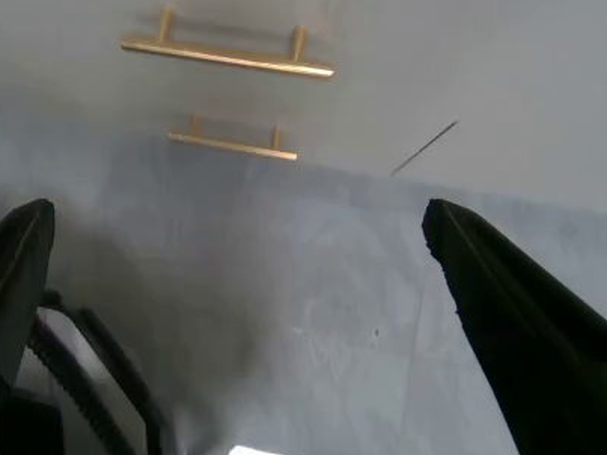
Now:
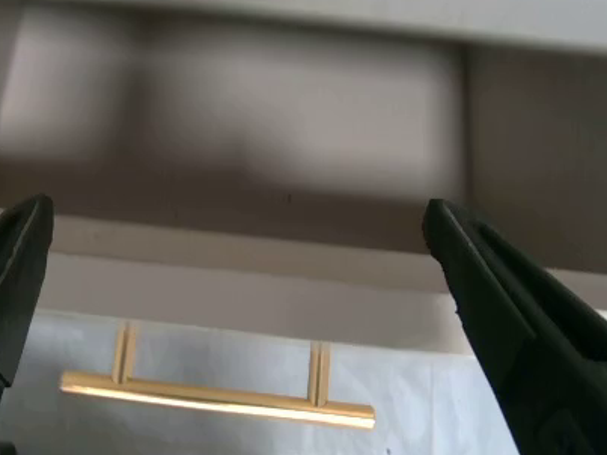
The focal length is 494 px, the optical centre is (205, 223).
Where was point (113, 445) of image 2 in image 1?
[142, 304]
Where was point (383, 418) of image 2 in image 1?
[376, 304]
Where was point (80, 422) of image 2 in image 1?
[116, 284]
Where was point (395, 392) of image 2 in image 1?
[388, 282]
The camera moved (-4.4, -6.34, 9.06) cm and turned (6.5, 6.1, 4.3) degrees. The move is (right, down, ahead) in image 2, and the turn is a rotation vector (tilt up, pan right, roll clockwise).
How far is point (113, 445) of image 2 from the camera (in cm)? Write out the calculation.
Same point in image 1: (142, 304)
Lens distortion: small
With the camera's turn undone = (142, 304) rotated by (-6.5, -6.1, -4.3) degrees = (94, 372)
Shift in y = 372 − 445 = -73 px
Pixels from centre = 372 − 223 = 149 px
Depth = (focal length × move down − pixels from centre × move ahead) / shift = (494 × (-6.34) − 149 × 9.06) / (-73) = (-3131.96 − 1349.94) / (-73) = -4481.9 / (-73) = 61.4 cm
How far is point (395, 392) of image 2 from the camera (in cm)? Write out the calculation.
Same point in image 1: (388, 282)
Lens distortion: small
With the camera's turn undone = (388, 282) rotated by (-6.5, -6.1, -4.3) degrees = (339, 325)
Shift in y = 325 − 392 = -67 px
Pixels from centre = 325 − 223 = 102 px
Depth = (focal length × move down − pixels from centre × move ahead) / shift = (494 × (-6.34) − 102 × 9.06) / (-67) = (-3131.96 − 924.12) / (-67) = -4056.08 / (-67) = 60.5 cm
